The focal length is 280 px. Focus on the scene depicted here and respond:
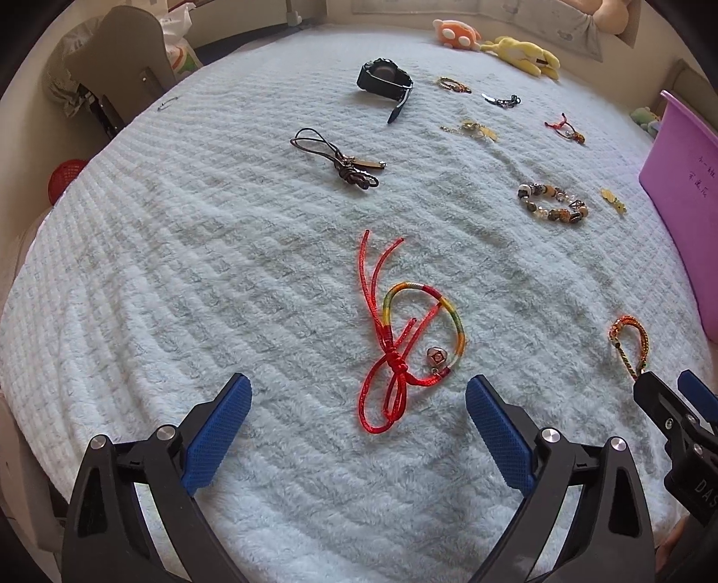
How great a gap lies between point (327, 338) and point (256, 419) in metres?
0.05

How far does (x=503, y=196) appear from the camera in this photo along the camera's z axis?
18.0 cm

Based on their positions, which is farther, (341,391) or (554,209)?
(554,209)

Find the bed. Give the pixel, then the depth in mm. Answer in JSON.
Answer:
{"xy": [188, 250], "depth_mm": 157}

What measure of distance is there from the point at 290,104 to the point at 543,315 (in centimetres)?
33.6

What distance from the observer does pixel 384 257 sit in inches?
5.87

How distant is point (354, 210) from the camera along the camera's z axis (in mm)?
168

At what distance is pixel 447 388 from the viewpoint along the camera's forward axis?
0.388 ft

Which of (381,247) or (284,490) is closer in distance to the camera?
(284,490)

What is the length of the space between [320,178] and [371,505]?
20.4 cm

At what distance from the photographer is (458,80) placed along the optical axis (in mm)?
322

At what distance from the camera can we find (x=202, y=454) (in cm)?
6.7

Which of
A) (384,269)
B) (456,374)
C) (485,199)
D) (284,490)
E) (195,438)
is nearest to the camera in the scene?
(195,438)

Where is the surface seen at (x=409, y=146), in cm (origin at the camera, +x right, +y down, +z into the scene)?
(4.3, -13.3, 20.9)

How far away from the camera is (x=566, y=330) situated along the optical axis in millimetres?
130

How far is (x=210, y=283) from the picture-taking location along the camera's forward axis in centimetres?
14.5

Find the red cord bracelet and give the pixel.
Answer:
(406, 332)

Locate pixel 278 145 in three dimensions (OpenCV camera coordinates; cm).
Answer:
(-7.3, -14.1, 21.4)

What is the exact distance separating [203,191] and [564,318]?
0.28 metres
